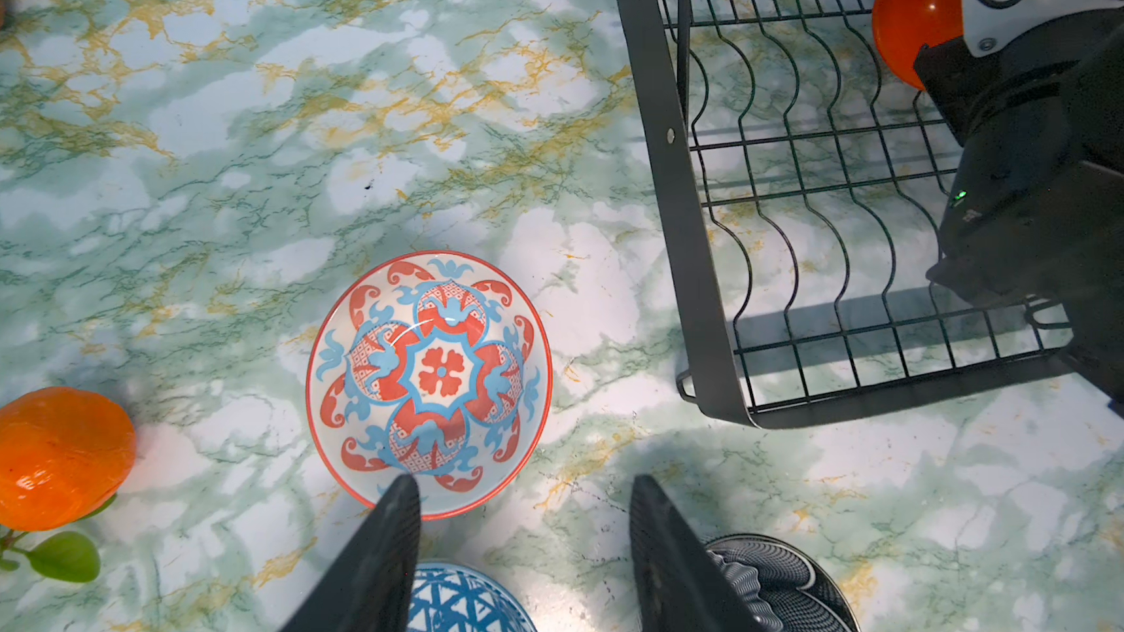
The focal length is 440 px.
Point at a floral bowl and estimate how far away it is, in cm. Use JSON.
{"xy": [432, 362], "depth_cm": 27.1}
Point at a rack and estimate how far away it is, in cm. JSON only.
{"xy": [803, 157], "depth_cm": 33.1}
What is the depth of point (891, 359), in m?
0.307
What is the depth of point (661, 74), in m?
0.266
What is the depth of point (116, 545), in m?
0.244
